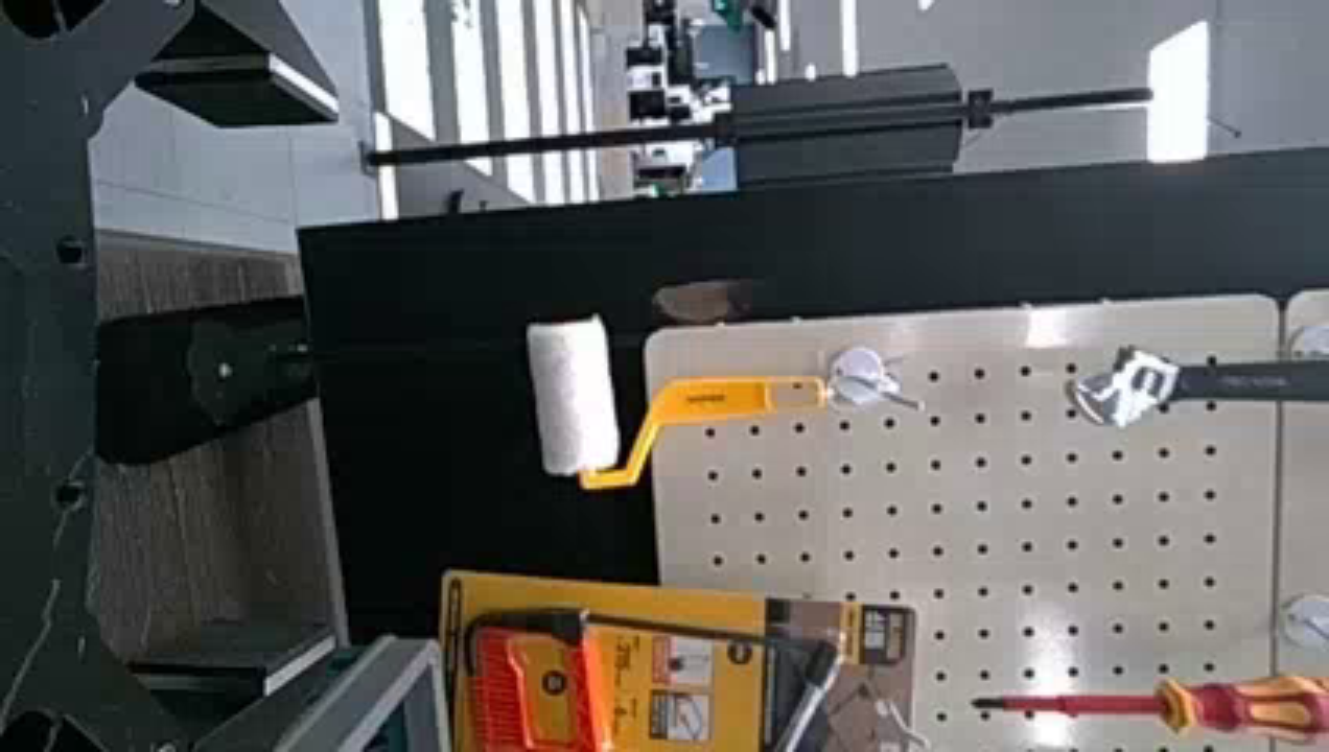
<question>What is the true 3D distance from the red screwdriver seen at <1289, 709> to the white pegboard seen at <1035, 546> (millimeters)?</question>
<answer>136mm</answer>
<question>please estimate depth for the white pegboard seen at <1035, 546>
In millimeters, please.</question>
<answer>440mm</answer>
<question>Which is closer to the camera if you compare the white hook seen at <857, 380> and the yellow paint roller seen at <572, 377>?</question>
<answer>The yellow paint roller</answer>
